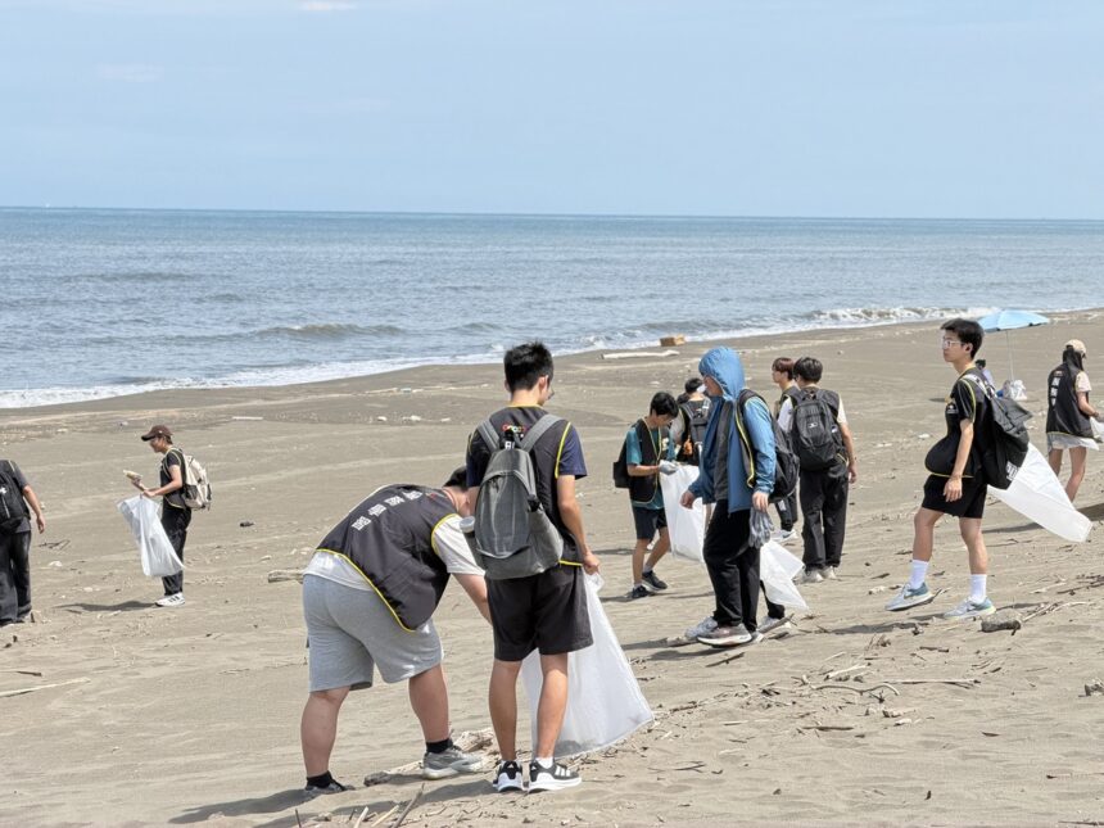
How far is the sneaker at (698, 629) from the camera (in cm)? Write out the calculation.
Edges: (685, 639), (715, 620)
Actual size across the view ~ 21.0 cm
Apparent size = sqrt((715 - 685)**2 + (639 - 620)**2) = 36 px
Focal length ~ 3190 px
Distance from the camera = focal length * actual size / apparent size = 3190 * 21.0 / 36 = 1860.8 cm
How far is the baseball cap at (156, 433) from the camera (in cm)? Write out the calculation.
Edges: (142, 434), (172, 435)
Actual size across the view ~ 27.3 cm
Apparent size = sqrt((172 - 142)**2 + (435 - 434)**2) = 30 px
Distance from the camera = focal length * actual size / apparent size = 3190 * 27.3 / 30 = 2902.9 cm
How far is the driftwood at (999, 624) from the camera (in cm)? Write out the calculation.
Edges: (980, 623), (1023, 622)
Actual size across the view ~ 24.4 cm
Apparent size = sqrt((1023 - 980)**2 + (623 - 622)**2) = 43 px
Distance from the camera = focal length * actual size / apparent size = 3190 * 24.4 / 43 = 1810.1 cm
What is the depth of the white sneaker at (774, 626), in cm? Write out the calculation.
Edges: (758, 630), (789, 617)
Actual size across the view ~ 20.2 cm
Apparent size = sqrt((789 - 758)**2 + (630 - 617)**2) = 34 px
Distance from the camera = focal length * actual size / apparent size = 3190 * 20.2 / 34 = 1895.2 cm
